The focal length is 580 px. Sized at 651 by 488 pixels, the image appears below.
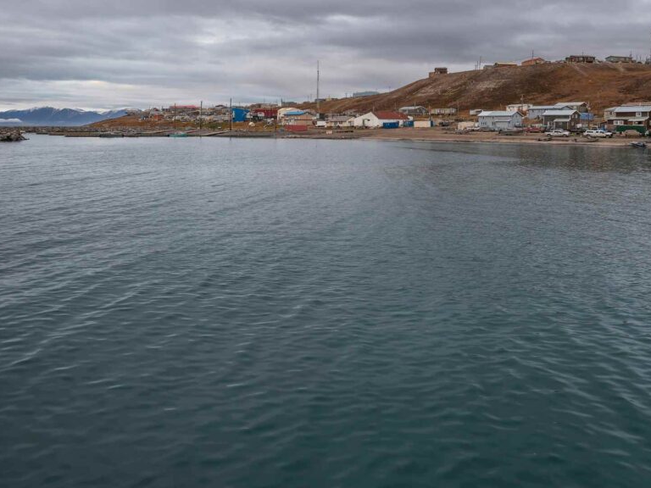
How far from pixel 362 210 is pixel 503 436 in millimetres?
34654

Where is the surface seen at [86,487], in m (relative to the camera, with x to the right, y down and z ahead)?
(-5.14, 5.23, 12.23)

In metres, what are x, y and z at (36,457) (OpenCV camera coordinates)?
(-6.74, 4.98, 13.26)

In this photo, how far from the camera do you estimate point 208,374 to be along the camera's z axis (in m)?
17.9

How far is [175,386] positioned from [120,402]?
5.46 feet

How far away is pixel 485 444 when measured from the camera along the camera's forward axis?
1449cm

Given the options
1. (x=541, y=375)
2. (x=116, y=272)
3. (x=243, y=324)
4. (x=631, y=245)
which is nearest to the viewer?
(x=541, y=375)

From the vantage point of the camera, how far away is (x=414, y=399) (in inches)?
658

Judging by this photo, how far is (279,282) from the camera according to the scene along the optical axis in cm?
2736

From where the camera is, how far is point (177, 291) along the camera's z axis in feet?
84.2

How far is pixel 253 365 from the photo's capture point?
60.8 feet

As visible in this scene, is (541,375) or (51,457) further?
(541,375)

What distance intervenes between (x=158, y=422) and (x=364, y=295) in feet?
41.3

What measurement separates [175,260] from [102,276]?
4.33m

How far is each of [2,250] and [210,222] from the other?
14433mm

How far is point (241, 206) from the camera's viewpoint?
5053 centimetres

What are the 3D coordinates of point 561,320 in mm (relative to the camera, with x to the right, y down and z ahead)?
(9346, 3044, 23298)

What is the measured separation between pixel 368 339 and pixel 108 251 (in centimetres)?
1841

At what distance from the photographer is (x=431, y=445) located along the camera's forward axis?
47.3 feet

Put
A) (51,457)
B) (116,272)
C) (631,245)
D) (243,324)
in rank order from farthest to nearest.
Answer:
(631,245) → (116,272) → (243,324) → (51,457)

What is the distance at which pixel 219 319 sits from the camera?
2245 cm

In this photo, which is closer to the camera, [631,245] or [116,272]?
[116,272]

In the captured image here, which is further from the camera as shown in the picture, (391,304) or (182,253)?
(182,253)
